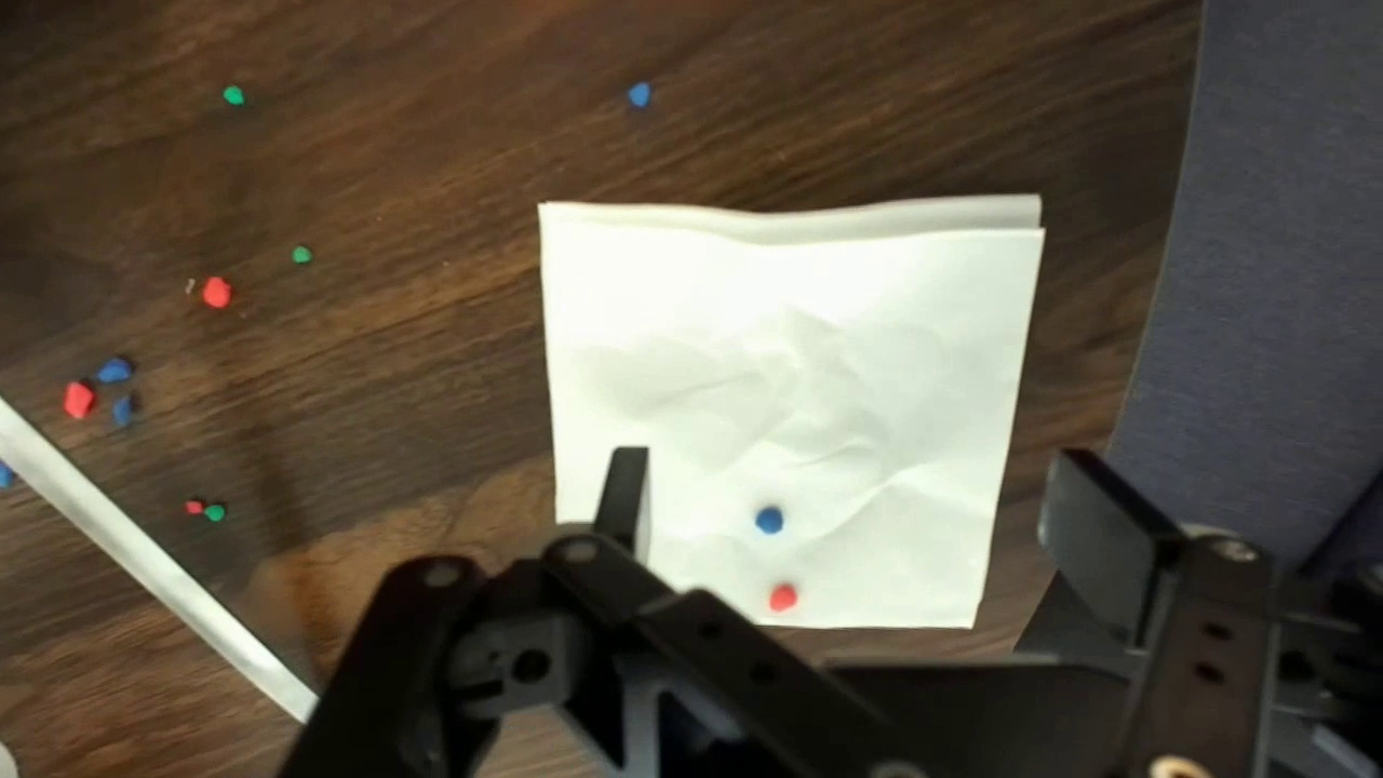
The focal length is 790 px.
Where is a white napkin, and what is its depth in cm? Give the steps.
Location: (784, 347)
Edges: (552, 418), (1012, 411)
Size in the image = sqrt((1012 - 552)^2 + (418 - 411)^2) = 460 px
Physical size: about 12.2 cm
Distance = focal length * physical size / size in the image = 790 * 12.2 / 460 = 21.0 cm
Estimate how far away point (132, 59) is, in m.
0.178
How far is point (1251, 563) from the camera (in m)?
0.112
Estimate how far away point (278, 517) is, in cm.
22.6
